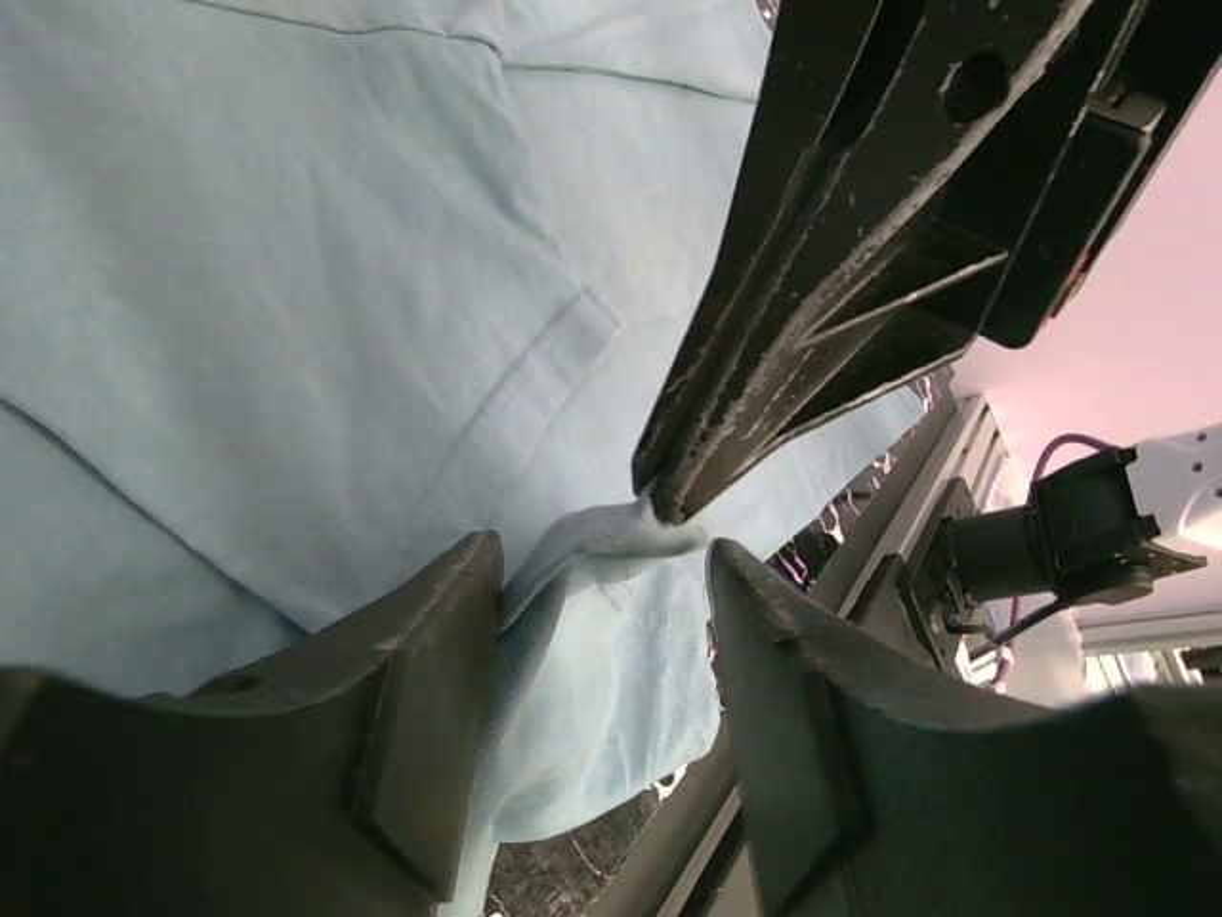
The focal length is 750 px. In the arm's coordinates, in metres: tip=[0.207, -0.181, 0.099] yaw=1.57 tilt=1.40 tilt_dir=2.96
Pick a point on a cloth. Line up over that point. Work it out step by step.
Cloth: at (354, 266)
Spot straight below the gripper: (604, 561)
Error right in the image ≈ -0.028 m
Error up in the image ≈ 0.110 m
Image right, in the arm's axes = (cos(yaw), sin(yaw)) = (cos(1.57), sin(1.57)) = (0.001, 1.000)
Image up, in the arm's axes = (-sin(yaw), cos(yaw)) = (-1.000, 0.001)
Move = error right * image right + error up * image up = -0.028 * (0.001, 1.000) + 0.110 * (-1.000, 0.001) = (-0.110, -0.028) m
Target = tip + move = (0.207, -0.181) + (-0.110, -0.028) = (0.097, -0.209) m
Length of the move = sqrt((-0.110)^2 + (-0.028)^2) = 0.114 m
Lined up already (within 0.02 m)? 0.114 >= 0.02, so no
